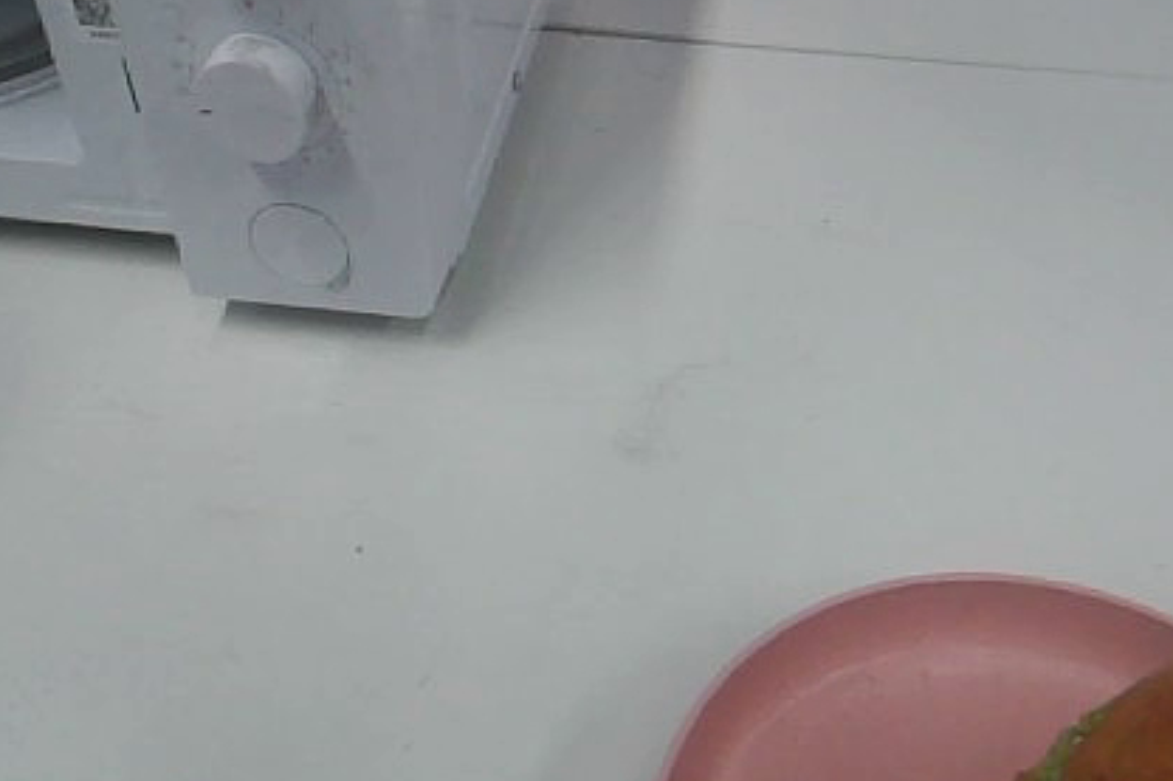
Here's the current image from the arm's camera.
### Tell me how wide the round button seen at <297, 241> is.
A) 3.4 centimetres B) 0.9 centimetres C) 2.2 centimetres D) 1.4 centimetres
A)

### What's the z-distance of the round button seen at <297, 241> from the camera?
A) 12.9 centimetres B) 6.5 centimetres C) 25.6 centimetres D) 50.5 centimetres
D)

